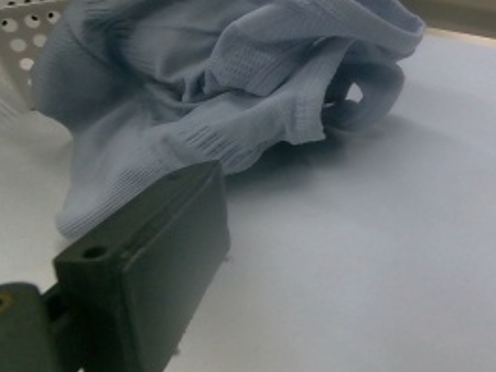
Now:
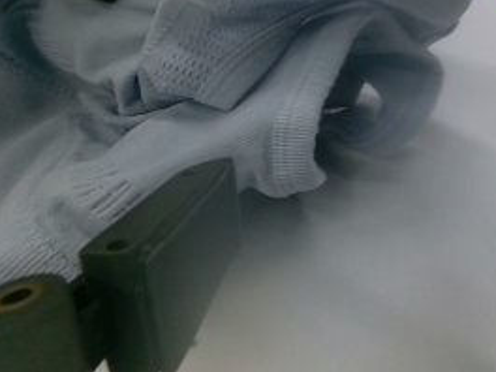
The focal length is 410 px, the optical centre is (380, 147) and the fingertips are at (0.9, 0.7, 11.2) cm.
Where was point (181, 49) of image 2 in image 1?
[237, 59]
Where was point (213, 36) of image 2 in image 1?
[258, 52]
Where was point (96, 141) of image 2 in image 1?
[163, 119]
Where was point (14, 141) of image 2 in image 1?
[101, 118]
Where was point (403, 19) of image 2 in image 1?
[377, 46]
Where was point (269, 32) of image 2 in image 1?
[292, 51]
